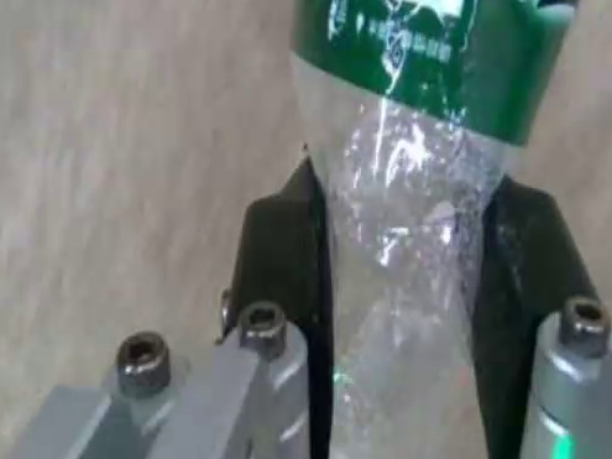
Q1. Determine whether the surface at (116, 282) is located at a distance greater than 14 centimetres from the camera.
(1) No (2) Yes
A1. (2)

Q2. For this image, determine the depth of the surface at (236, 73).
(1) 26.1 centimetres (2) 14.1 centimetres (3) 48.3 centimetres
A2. (1)

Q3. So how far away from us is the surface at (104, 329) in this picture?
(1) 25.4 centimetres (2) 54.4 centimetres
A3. (1)

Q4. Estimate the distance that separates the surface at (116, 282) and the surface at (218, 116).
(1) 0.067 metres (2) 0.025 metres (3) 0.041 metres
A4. (1)

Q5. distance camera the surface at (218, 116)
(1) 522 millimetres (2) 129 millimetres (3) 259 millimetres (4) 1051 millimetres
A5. (3)

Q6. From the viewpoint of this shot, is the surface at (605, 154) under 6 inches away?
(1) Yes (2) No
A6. (2)

